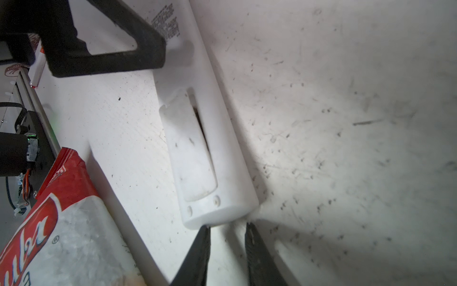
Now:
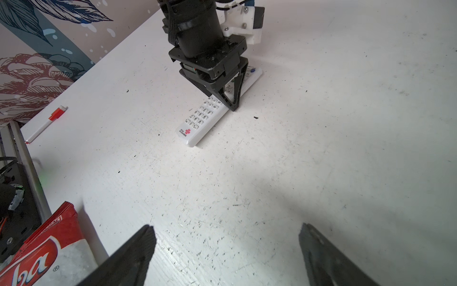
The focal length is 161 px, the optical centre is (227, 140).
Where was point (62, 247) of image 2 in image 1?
[63, 208]
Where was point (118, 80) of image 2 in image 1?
out of view
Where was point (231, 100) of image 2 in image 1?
out of view
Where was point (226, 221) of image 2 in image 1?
[338, 162]
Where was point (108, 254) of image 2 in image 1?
[128, 214]
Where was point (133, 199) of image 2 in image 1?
[144, 136]
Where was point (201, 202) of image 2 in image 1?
[265, 126]
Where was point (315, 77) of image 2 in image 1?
out of view
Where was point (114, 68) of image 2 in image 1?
out of view
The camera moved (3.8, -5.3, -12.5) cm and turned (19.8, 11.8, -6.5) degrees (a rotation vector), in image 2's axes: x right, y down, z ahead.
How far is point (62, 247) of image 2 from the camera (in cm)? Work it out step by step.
Match in image 1: (63, 208)
Lens distortion: small, but non-square pixels can throw off triangulation
Estimated depth ≈ 21.2 cm
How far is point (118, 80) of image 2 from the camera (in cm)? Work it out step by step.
Match in image 1: out of view, so can't triangulate
Estimated depth ≈ 42.8 cm
